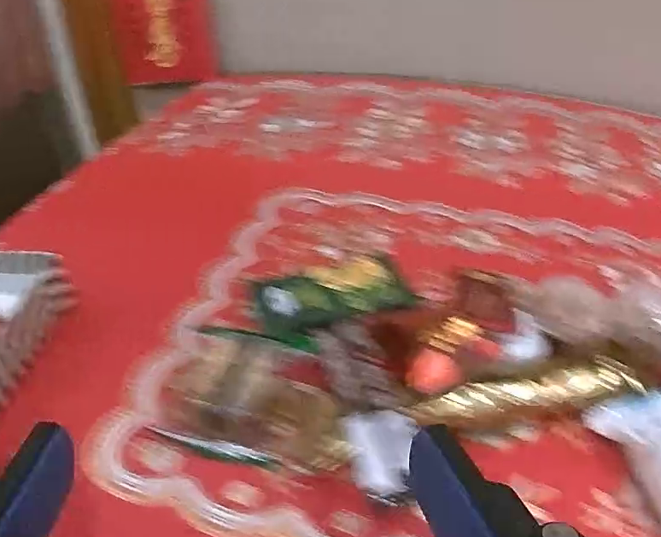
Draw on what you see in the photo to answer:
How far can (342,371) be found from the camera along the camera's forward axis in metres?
0.240

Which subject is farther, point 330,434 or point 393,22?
point 393,22

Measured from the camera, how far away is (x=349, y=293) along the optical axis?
0.307 meters

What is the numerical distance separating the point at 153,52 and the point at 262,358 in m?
0.644

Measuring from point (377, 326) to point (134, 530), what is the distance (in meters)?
0.159

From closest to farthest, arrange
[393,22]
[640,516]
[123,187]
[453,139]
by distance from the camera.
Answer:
[640,516] < [123,187] < [453,139] < [393,22]

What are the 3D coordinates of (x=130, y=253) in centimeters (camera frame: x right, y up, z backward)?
(-14.7, 1.2, -36.8)

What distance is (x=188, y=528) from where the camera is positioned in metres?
0.201

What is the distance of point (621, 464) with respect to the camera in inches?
8.59

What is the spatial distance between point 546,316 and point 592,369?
38 mm

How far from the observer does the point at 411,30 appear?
626mm

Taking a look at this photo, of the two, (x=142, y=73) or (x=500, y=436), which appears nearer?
(x=500, y=436)

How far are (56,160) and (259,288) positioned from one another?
0.585m

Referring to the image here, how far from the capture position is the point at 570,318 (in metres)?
0.249

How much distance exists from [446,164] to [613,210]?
155mm

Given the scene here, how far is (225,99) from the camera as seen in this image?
2.041 feet

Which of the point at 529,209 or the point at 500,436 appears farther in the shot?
the point at 529,209

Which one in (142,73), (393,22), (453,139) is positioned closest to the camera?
(453,139)

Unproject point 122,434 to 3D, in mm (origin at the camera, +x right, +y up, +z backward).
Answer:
(-103, -84, -240)

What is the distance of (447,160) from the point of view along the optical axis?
1.522ft

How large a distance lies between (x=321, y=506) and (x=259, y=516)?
2.7 centimetres

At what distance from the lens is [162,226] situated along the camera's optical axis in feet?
1.295

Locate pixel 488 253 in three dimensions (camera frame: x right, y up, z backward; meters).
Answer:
(0.109, 0.010, -0.351)
